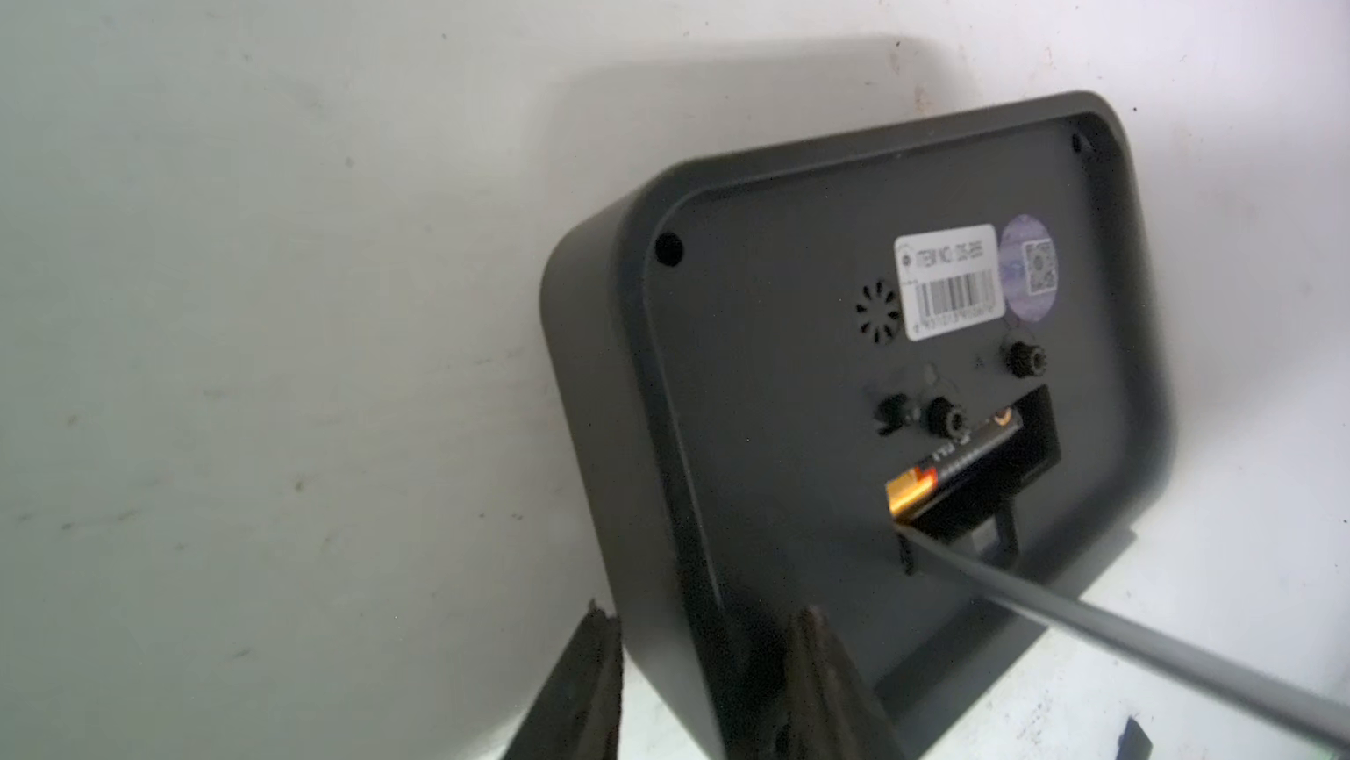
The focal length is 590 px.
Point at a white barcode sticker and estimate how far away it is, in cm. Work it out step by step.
Position in the image: (947, 261)
Endpoints: (943, 231), (956, 328)
Size in pixels = sqrt((956 - 943)**2 + (328 - 231)**2) = 98 px
Physical size ~ 2.0 cm
Distance = focal length * physical size / size in pixels = 590 * 2.0 / 98 = 12.0 cm
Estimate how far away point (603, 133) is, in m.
0.121
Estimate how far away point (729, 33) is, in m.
0.138
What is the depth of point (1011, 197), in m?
0.139
